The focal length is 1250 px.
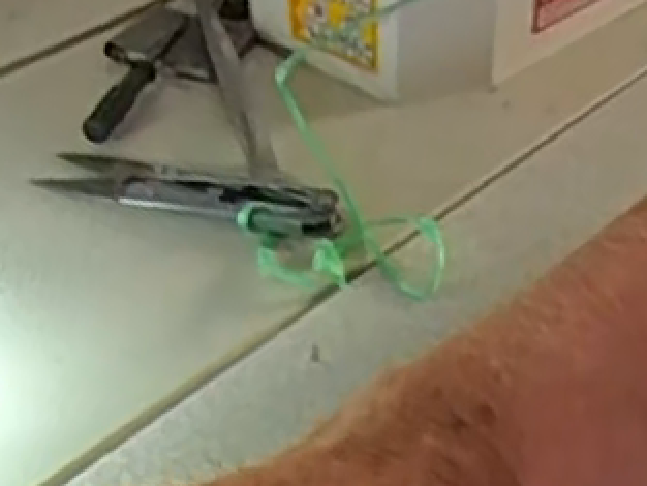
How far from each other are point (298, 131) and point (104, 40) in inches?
3.86

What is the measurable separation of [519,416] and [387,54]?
19.6 cm

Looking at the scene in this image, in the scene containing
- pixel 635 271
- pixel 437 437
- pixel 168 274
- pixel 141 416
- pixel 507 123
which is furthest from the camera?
pixel 507 123

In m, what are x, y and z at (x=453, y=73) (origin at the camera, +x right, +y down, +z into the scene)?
(0.045, -0.059, 0.434)

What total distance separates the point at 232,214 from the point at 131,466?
10.0 cm

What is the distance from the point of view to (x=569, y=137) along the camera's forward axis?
0.414 meters

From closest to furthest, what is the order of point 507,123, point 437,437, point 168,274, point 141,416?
1. point 437,437
2. point 141,416
3. point 168,274
4. point 507,123

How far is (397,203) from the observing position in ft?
1.310

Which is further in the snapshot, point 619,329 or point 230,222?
point 230,222

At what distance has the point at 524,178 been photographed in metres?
0.391

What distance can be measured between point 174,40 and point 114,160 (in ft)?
0.233

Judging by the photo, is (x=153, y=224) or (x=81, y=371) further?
(x=153, y=224)

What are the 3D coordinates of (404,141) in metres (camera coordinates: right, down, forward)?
(0.027, -0.034, 0.416)

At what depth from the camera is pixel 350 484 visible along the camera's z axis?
0.807 ft

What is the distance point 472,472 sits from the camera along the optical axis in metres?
0.249

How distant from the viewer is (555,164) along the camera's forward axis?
0.403 metres

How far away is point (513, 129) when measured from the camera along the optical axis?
0.423m

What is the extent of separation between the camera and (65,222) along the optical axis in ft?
1.276

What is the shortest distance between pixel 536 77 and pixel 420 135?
0.049m

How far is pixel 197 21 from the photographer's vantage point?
18.44 inches

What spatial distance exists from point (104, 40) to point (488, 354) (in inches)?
9.72

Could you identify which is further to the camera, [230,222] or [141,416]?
[230,222]

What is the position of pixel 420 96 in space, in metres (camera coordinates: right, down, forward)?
(0.034, -0.051, 0.435)
